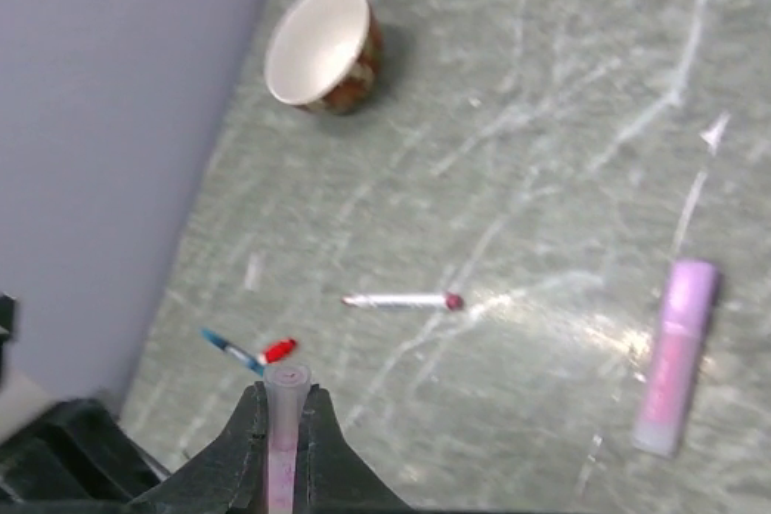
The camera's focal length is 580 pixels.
Question: Report the point-to-point distance between the white pen at (448, 300) and the fat pink pen at (693, 278). Measure in cm.
Answer: 16.3 cm

Question: What depth would a depth sensor at the camera report for the white pen at (448, 300), in cm?
Answer: 45.1 cm

Question: How far back from the lens is the fat pink pen at (693, 278), in cm?
Answer: 34.1 cm

Question: So how long's the fat pink pen at (693, 278), in cm?
Answer: 11.7 cm

